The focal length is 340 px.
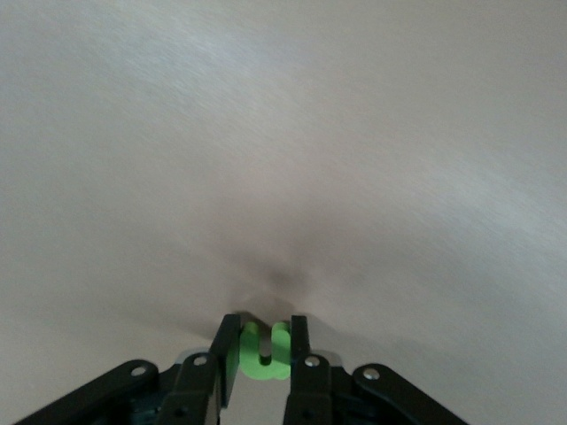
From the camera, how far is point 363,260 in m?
0.153

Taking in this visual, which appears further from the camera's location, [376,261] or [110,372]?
[376,261]

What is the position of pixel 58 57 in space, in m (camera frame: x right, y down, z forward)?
(-0.096, -0.067, 0.144)

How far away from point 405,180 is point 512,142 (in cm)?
4.6

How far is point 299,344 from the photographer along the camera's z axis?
0.133m

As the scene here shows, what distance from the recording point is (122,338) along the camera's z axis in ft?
0.540

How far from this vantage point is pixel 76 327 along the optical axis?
0.540 feet

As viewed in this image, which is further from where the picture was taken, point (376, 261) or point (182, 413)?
point (376, 261)

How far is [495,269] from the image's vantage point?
0.151 metres

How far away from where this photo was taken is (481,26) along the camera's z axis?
13.4cm

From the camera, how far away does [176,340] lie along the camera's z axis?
0.164m

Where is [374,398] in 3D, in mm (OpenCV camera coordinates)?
(26, 54, 101)

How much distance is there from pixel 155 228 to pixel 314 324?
85 millimetres

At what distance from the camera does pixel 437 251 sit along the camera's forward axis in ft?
0.495

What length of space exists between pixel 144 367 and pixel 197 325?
2.01 inches

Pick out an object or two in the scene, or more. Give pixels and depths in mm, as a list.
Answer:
- green letter (250, 358): 148 mm

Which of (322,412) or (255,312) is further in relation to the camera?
(255,312)

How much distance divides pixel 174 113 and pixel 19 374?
15.2cm
